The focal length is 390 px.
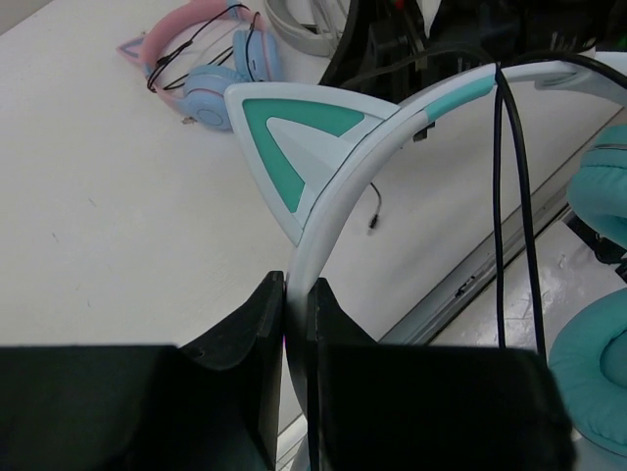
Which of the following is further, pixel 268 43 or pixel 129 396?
pixel 268 43

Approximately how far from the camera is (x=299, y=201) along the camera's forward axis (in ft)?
0.395

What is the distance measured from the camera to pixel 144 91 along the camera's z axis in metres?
0.542

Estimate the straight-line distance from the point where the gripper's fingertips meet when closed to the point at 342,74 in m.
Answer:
0.193

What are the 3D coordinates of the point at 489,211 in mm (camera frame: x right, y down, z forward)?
(226, -36, 493)

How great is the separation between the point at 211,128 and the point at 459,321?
1.341 ft

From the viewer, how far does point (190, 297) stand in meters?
0.476

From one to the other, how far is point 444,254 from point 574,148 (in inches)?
9.26

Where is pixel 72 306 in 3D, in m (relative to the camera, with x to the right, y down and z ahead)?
(-0.301, 0.084, 0.475)

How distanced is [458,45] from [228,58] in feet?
1.328

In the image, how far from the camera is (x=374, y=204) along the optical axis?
498 mm

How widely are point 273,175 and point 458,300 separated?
40.9 centimetres

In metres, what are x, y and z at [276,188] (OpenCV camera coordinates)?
(-0.011, -0.016, 0.120)

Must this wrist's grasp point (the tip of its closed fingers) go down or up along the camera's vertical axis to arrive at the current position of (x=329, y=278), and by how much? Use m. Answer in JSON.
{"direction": "down", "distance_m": 0.032}

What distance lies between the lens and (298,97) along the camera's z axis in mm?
114

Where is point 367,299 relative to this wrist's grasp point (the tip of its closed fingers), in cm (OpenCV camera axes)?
(7.2, 5.7, 32.2)

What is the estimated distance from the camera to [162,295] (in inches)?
18.76

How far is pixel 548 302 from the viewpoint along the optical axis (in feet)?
1.504

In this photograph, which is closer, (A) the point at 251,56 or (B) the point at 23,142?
(A) the point at 251,56

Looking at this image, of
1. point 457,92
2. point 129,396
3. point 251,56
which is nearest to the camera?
point 129,396

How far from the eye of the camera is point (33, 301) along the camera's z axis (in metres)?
0.478

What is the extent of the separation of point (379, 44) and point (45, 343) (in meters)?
0.501

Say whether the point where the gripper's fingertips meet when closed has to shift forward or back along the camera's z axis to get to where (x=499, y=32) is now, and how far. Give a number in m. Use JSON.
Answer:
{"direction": "forward", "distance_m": 0.080}

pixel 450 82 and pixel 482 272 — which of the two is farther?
pixel 482 272

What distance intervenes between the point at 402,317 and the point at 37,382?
1.510 feet

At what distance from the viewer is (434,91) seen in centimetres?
11.1

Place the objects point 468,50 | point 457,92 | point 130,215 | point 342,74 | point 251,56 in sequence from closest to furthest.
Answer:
1. point 457,92
2. point 468,50
3. point 342,74
4. point 251,56
5. point 130,215
